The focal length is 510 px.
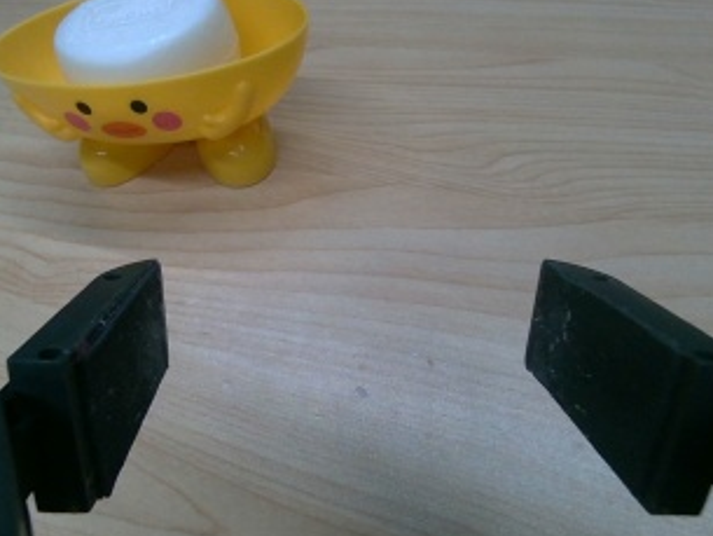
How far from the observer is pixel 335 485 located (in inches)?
5.34

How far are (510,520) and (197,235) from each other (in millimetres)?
141

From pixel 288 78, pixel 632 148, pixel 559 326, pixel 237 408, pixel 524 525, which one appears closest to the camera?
pixel 559 326

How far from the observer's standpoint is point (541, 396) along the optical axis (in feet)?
0.49

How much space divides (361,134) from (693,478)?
179mm

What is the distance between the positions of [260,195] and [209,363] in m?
0.08

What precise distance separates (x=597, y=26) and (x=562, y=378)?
234 mm

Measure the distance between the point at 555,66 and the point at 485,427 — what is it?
0.18m

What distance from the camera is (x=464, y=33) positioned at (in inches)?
10.53

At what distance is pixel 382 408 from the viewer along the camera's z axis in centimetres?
14.8

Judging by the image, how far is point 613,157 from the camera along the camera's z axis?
0.20m

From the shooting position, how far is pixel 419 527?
129 millimetres

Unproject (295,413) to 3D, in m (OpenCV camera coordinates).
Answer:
(-0.018, 0.043, 0.148)

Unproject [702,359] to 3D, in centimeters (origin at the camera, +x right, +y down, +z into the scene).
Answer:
(4.4, 1.2, 6.9)

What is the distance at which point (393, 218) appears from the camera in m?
0.19

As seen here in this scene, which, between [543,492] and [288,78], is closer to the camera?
[543,492]

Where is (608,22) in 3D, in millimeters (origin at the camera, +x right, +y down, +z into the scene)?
(123, -121, 263)

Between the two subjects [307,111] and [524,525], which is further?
[307,111]

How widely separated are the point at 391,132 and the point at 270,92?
0.06 metres

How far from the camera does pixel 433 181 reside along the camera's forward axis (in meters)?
0.20

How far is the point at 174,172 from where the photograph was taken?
0.711ft

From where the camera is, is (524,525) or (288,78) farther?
(288,78)

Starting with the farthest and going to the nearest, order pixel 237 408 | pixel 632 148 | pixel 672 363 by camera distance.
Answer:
pixel 632 148
pixel 237 408
pixel 672 363
